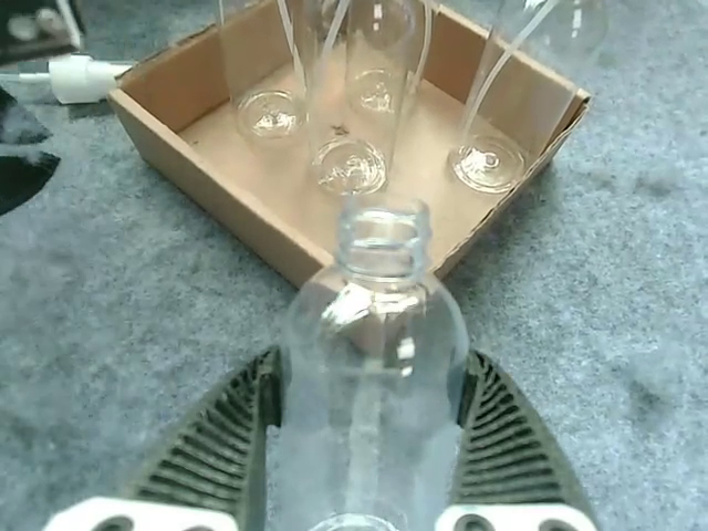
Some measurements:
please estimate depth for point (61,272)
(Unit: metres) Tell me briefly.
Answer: From the lens, point (61,272) is about 0.21 m away.
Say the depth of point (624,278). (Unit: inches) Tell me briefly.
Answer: From the viewpoint of this photo, point (624,278) is 9 in away.
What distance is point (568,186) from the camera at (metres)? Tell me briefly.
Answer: Point (568,186) sits 0.26 m from the camera.
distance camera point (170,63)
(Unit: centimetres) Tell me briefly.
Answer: From the lens, point (170,63) is about 23 cm away.
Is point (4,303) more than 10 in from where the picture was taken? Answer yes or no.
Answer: no
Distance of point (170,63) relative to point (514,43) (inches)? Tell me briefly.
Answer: As the crow flies, point (514,43) to point (170,63) is 6 in.
